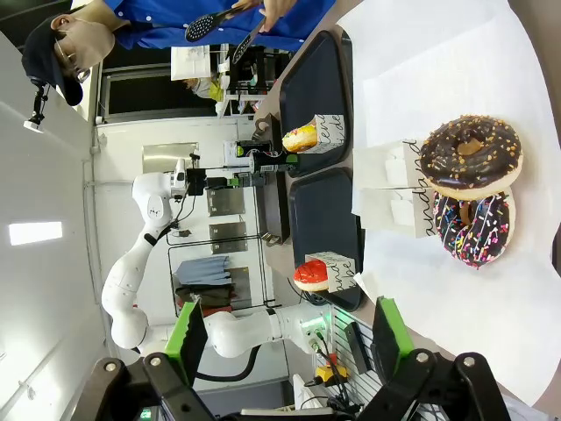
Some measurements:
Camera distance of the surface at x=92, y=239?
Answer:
382.4 centimeters.
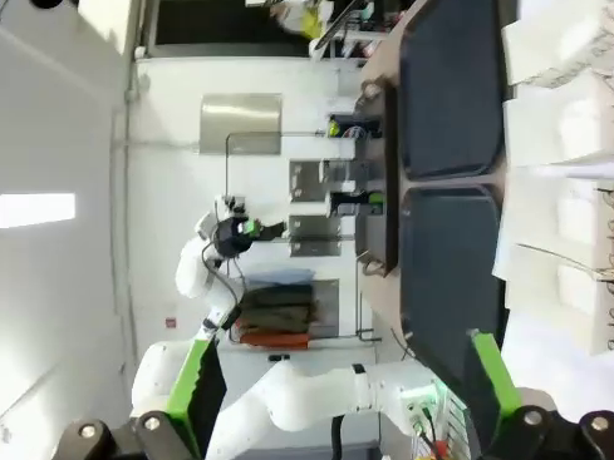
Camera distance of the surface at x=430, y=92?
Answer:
63.1 centimeters.
